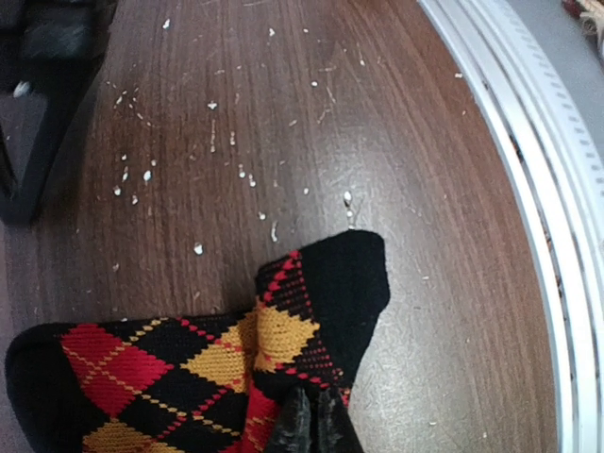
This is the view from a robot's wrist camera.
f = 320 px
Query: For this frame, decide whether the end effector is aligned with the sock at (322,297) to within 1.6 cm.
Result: nope
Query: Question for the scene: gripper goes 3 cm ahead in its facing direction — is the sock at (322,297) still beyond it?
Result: nope
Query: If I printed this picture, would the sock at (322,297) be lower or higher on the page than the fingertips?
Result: higher
